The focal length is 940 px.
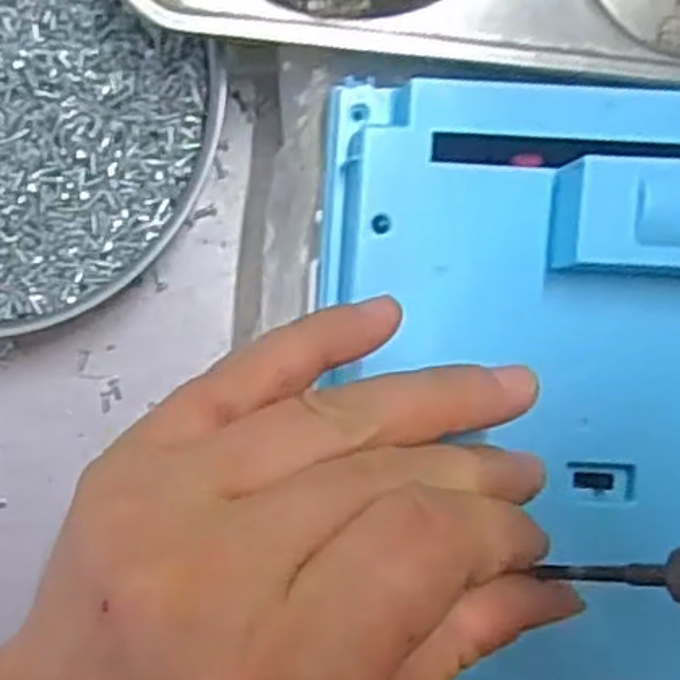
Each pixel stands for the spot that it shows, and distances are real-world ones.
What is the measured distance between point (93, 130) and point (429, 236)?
0.103 m

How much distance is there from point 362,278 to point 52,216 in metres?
0.097

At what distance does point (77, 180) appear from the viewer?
27.3 centimetres

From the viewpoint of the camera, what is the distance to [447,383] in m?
0.208

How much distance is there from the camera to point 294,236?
256mm

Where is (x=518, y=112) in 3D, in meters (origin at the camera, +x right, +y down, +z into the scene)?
(0.040, -0.052, 0.243)

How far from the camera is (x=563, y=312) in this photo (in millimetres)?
243

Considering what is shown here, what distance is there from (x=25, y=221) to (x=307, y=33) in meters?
0.094

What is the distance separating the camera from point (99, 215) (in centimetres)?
27.3

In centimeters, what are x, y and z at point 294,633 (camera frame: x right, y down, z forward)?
(-0.8, 4.9, 15.4)

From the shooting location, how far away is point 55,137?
0.273 m

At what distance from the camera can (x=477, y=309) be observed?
0.794ft

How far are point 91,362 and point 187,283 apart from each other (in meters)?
0.038

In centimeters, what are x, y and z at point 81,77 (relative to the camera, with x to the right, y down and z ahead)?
(-7.4, -7.5, 27.1)

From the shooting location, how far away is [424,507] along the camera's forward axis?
0.557ft

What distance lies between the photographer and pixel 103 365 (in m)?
0.282
